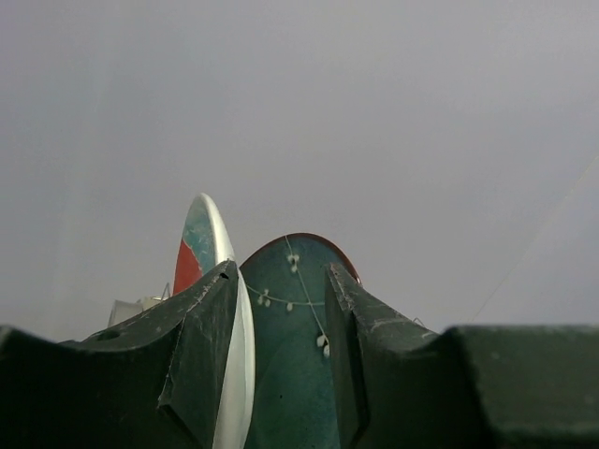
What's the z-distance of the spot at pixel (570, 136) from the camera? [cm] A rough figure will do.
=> Roughly 65 cm.
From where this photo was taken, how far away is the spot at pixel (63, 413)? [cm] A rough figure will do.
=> Depth: 4 cm.
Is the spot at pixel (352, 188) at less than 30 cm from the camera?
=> no
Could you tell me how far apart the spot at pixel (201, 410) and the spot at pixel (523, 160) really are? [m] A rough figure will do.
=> Close to 0.71 m.
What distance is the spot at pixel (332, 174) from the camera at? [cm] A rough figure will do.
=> 50 cm, roughly.
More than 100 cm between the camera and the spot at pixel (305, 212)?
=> no
